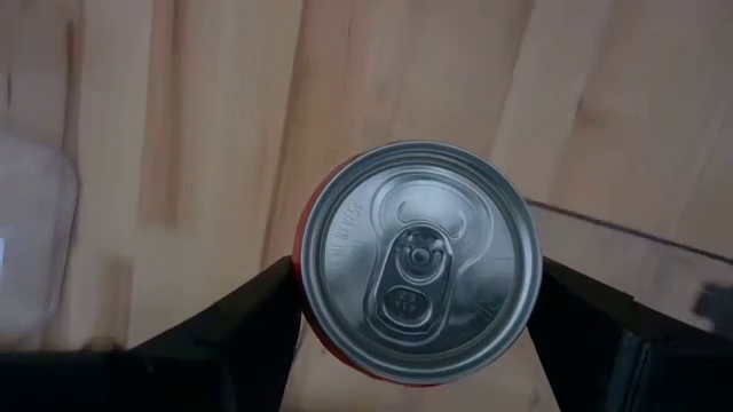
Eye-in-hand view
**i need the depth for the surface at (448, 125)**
Approximately 0.249 m.

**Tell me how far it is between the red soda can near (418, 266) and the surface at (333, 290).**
Approximately 0.020 m.

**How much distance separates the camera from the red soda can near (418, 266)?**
Approximately 0.086 m.

